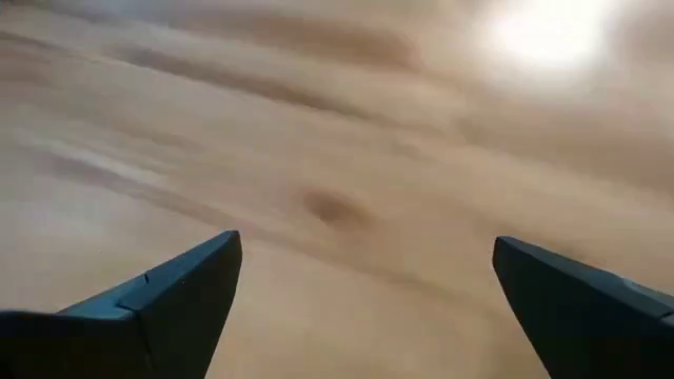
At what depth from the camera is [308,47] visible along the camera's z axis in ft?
0.91

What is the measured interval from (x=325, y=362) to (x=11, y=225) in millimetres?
225

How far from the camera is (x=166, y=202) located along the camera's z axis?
22.2 cm

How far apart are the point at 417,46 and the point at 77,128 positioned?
0.885ft

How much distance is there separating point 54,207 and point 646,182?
0.38 metres

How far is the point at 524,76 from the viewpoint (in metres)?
0.25

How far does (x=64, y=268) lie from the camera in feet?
0.68

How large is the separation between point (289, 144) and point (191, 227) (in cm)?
8.3

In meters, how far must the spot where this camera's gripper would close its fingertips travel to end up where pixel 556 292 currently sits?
0.05

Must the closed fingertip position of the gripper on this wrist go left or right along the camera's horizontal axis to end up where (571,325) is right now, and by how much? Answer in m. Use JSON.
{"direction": "right", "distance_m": 0.042}

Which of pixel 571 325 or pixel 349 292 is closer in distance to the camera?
pixel 571 325

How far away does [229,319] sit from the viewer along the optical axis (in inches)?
7.33

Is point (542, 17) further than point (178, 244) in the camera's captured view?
Yes

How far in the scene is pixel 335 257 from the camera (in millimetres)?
197

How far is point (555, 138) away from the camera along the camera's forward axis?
0.22 metres

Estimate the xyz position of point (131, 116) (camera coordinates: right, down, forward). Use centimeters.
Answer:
(-16.1, -5.7, 25.7)

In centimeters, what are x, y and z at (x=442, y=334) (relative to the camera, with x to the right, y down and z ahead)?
(5.2, 7.4, 17.5)

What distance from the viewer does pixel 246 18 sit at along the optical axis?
0.981ft

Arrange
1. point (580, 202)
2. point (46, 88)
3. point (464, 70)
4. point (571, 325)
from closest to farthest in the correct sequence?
point (571, 325), point (580, 202), point (464, 70), point (46, 88)

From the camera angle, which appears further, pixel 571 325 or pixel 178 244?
pixel 178 244

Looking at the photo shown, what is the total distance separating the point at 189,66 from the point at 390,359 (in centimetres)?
26.1

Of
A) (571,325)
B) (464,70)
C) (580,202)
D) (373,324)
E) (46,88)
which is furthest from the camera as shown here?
(46,88)

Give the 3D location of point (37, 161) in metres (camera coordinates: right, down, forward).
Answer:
(-0.222, -0.021, 0.245)

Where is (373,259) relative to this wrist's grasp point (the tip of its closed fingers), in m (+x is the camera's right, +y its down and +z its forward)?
(0.008, 0.021, 0.086)

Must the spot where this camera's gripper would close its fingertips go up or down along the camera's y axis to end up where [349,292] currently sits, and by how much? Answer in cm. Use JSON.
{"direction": "down", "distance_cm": 3.8}

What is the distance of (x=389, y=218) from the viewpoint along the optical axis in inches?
8.10
